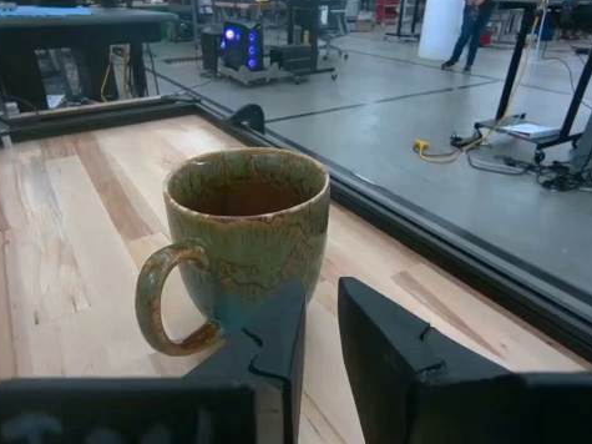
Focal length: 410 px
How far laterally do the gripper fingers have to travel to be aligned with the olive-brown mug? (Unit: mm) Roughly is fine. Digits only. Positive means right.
-31

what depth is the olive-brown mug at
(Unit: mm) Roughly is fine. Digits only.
212

